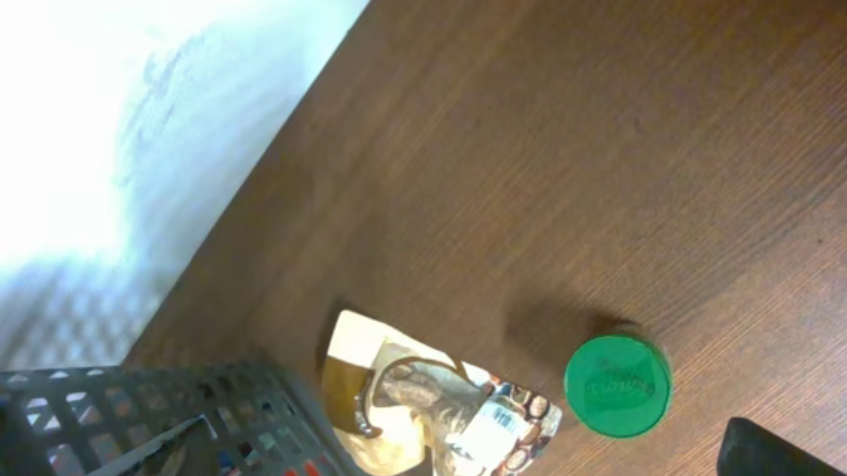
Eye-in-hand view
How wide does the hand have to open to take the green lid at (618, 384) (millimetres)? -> ~66 millimetres
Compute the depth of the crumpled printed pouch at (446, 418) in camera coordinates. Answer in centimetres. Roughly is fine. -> ~40 centimetres
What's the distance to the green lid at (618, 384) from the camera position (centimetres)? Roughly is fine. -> ~31 centimetres
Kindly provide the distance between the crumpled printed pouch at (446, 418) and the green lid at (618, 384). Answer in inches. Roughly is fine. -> ~6 inches
